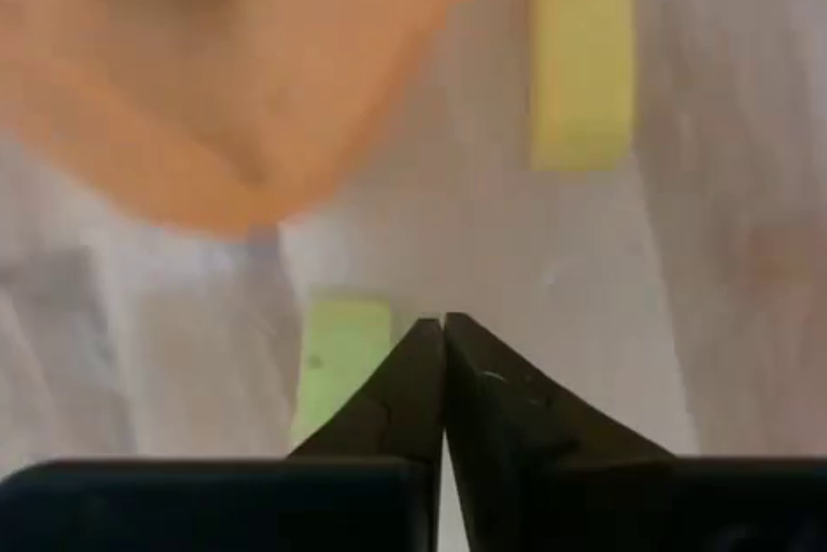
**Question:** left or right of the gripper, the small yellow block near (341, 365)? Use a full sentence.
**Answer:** In the photo, the small yellow block near (341, 365) is found to the left of the gripper.

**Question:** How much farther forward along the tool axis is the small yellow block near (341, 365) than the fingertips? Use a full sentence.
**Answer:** Along where the gripper points, the separation between its tips and the small yellow block near (341, 365) is 11 millimeters.

